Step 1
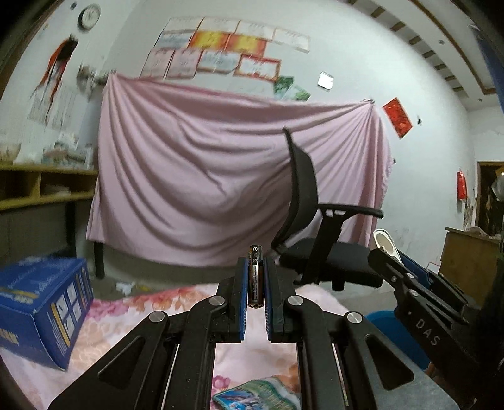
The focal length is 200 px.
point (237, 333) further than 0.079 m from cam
no
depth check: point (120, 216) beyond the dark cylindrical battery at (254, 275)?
yes
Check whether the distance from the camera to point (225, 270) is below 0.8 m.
no
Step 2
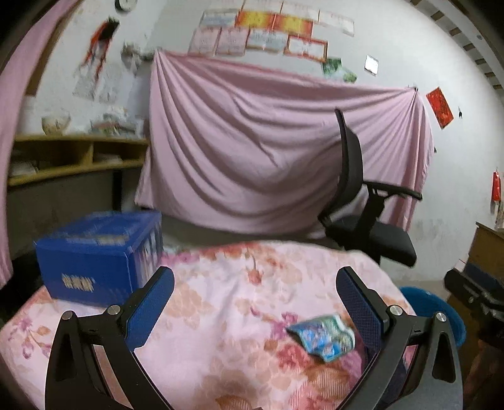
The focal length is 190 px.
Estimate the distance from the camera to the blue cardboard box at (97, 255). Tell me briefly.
Approximately 0.135 m.
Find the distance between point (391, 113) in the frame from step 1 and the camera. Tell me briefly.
1.238 m, roughly.
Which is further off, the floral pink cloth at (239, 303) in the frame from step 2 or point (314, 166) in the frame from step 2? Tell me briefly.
Looks like point (314, 166) in the frame from step 2.
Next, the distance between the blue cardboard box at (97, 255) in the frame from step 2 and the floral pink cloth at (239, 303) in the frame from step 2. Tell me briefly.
Close to 0.170 m.
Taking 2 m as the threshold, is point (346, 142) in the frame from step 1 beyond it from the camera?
no
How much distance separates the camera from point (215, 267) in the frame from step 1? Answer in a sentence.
It's about 1.092 m away.
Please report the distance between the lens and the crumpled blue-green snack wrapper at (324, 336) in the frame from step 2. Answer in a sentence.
It's roughly 0.169 m from the lens.
